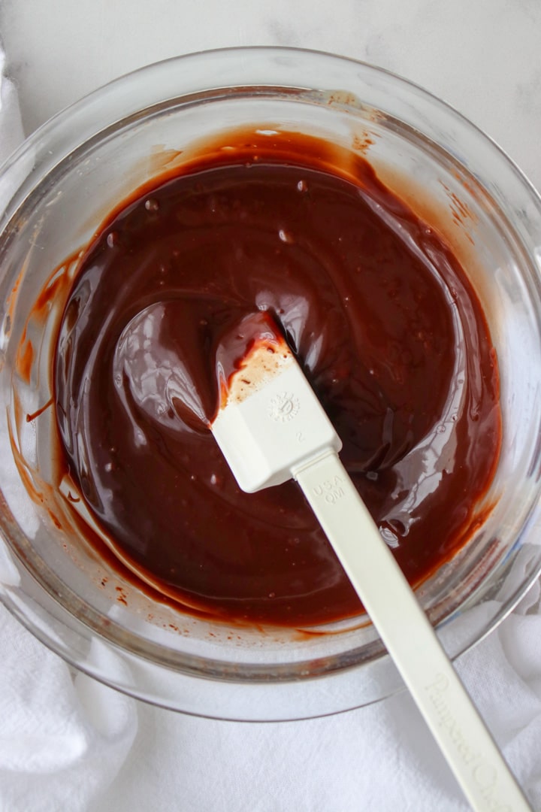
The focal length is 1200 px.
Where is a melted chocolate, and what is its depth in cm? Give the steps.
Pixel: (343, 342)
Endpoints: (250, 143), (298, 622)
Apparent span = √((298 − 250)² + (622 − 143)²) = 481 px
Physical span ≈ 16.5 cm
Distance from the camera = focal length × physical span ÷ apparent span = 1200 × 16.5 ÷ 481 = 41.2 cm
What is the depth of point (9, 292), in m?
0.412
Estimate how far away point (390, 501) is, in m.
0.415
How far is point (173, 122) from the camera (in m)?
0.416
